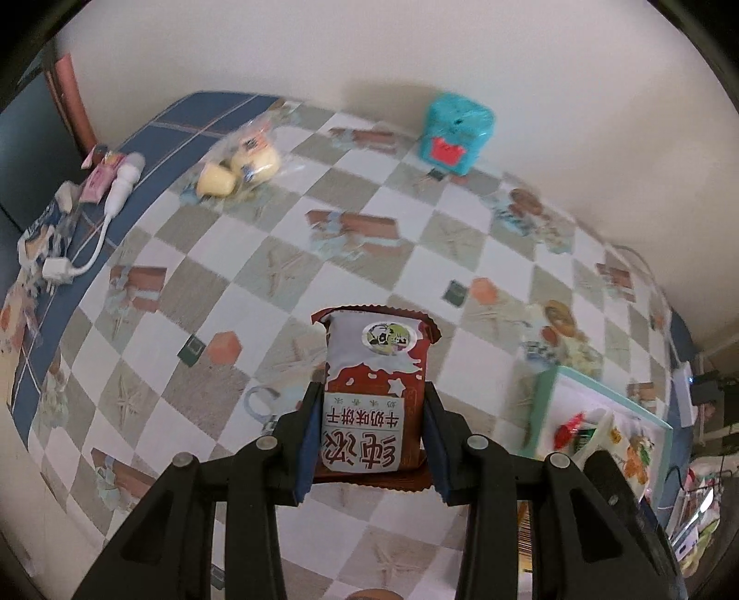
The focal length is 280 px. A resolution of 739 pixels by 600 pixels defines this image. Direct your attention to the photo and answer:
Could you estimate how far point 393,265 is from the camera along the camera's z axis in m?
0.261

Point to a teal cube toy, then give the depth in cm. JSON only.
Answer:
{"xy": [457, 134], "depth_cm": 26.7}

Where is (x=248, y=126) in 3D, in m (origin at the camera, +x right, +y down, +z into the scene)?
(-0.137, -0.218, 0.249)

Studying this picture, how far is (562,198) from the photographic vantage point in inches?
13.06

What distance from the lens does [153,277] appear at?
22.7 cm

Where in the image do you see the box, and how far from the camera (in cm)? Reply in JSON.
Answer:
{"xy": [540, 401], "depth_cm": 21.0}

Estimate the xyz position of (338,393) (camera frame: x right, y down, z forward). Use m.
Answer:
(-0.011, 0.028, 0.102)

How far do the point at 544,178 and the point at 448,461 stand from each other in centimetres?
42.6

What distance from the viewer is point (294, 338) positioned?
225 millimetres

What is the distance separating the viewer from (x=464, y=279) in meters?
0.265

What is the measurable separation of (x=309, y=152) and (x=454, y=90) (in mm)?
217

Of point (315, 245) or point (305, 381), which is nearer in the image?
point (305, 381)

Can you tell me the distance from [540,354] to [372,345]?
0.219m

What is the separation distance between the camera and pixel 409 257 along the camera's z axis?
0.267 m

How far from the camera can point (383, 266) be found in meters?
0.260

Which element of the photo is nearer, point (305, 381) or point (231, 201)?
point (305, 381)

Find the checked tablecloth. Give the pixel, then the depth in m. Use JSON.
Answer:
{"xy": [276, 276], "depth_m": 0.243}

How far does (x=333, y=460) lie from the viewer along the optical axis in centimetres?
9.4

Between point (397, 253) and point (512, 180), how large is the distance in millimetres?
242
